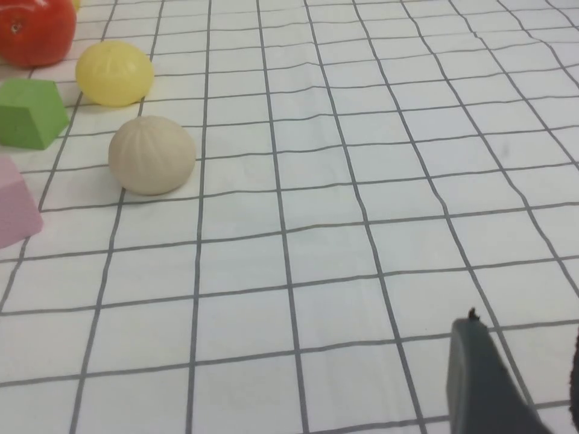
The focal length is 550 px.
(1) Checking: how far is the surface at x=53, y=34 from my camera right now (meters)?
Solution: About 0.456 m
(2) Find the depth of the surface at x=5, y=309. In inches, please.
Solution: About 11.2 in
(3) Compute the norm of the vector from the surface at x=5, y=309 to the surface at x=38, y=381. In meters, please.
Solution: About 0.053 m
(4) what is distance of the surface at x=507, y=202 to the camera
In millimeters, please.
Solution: About 323 mm
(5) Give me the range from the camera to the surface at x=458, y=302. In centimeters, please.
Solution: About 27.0 cm
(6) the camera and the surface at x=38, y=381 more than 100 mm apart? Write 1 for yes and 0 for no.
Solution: 1
